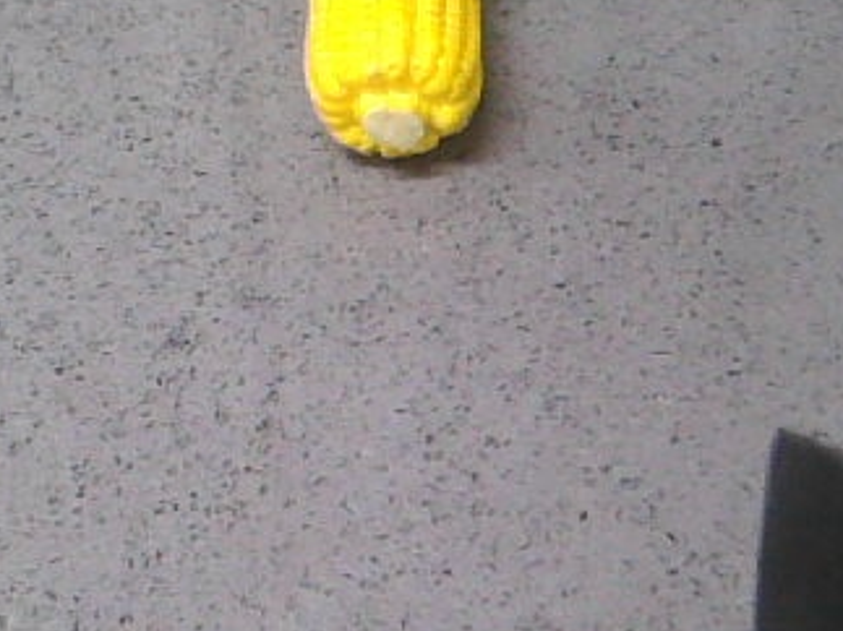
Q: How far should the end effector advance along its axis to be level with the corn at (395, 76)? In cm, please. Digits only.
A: 24.3
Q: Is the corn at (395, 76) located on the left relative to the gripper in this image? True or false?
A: false
